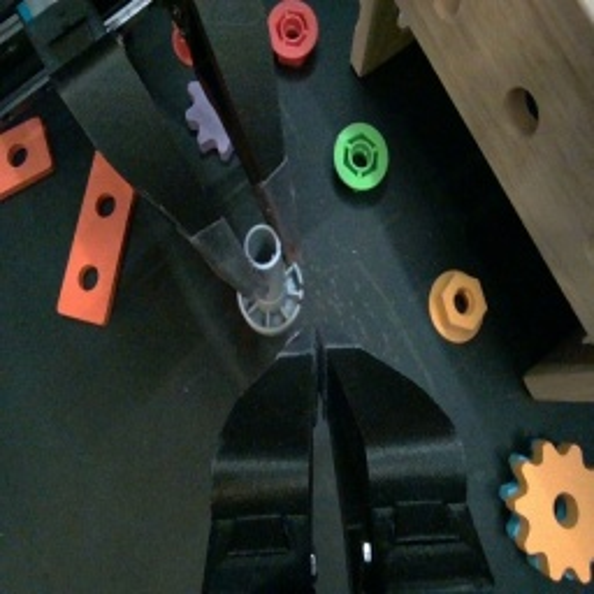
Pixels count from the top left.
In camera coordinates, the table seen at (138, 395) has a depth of 20.7 centimetres.
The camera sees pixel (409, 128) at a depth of 23.7 centimetres.
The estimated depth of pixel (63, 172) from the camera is 23.0 centimetres.
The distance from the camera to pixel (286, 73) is 24.3 centimetres.
